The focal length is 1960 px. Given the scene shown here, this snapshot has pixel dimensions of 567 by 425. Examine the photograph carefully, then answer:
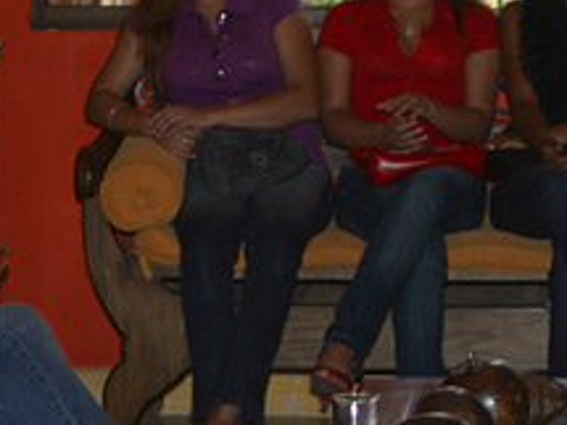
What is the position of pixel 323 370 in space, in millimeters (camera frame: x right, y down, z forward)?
(88, 352, 4360)

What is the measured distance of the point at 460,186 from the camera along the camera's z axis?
4.72m

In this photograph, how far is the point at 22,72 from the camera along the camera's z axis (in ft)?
18.7

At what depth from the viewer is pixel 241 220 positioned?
15.5 feet

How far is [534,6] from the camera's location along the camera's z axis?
4.89m

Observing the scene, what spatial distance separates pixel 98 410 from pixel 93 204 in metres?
1.74

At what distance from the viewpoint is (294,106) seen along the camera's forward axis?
15.8ft

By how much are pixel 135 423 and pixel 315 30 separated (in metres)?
1.35

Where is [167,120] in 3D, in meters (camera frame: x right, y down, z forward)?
(-0.28, -0.23, 4.82)

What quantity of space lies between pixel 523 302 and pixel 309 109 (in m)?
0.71

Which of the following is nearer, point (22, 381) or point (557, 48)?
point (22, 381)

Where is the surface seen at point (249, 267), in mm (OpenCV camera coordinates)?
(-81, 133, 4713)

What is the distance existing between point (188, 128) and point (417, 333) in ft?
2.46

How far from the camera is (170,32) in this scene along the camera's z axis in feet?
16.3

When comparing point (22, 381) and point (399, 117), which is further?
point (399, 117)

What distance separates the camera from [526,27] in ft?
16.0

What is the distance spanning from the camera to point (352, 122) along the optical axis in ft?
15.9

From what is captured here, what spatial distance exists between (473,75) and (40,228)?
1531mm

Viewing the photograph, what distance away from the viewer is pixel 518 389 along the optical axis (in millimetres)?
3084

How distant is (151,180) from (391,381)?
1273mm

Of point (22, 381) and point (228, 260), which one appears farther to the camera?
point (228, 260)
